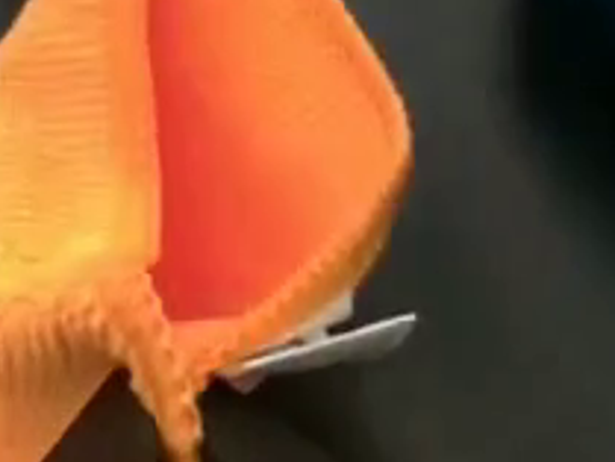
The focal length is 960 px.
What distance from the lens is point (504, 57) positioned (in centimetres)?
26.9

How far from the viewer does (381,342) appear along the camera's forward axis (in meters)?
0.209

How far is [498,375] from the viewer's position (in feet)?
0.667

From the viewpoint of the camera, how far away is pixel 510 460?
0.622 ft

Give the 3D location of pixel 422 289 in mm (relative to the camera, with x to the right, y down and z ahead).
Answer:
(23, 13, 221)

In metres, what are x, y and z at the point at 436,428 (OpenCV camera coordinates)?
(0.024, 0.038, 0.197)

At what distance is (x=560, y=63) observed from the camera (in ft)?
0.862

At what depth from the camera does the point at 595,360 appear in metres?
0.202

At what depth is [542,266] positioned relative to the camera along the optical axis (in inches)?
8.66

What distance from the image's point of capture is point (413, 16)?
28.9 centimetres

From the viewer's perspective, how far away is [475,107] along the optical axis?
0.258m
